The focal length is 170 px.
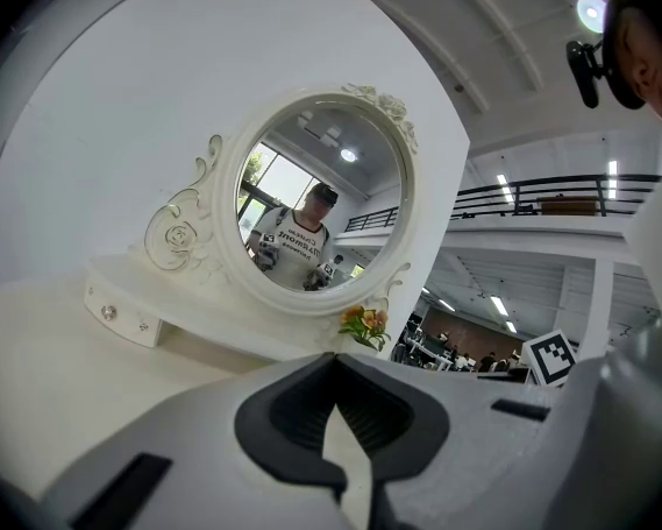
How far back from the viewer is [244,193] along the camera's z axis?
350 mm

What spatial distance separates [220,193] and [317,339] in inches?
15.75

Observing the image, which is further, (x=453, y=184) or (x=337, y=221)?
(x=453, y=184)

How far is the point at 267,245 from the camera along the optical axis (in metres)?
0.39

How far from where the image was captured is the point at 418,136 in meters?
0.48

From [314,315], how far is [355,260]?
185 millimetres

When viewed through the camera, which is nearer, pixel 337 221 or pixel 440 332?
pixel 337 221

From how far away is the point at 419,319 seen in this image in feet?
16.04

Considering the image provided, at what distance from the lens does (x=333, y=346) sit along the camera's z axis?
39.7 cm

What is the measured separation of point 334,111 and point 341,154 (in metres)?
0.14

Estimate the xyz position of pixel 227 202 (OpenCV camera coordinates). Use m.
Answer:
(-0.213, -0.129, 0.319)

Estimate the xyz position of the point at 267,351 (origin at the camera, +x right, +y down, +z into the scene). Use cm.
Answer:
(-11.7, 15.6, 28.7)

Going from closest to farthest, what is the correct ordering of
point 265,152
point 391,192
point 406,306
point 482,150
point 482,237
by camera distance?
point 265,152, point 391,192, point 406,306, point 482,237, point 482,150

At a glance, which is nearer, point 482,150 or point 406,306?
point 406,306

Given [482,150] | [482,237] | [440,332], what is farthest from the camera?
[440,332]

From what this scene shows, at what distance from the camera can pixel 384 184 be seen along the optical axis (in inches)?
19.68

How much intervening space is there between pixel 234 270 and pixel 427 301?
5.38 meters

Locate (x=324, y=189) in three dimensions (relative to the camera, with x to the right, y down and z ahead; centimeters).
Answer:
(-1.9, -19.8, 43.5)

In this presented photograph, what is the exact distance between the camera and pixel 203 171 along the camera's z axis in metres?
0.29

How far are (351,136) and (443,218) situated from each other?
0.47m

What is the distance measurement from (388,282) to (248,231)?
39.3 centimetres

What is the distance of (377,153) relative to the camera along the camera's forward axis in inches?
18.86

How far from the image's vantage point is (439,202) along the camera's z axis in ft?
1.91
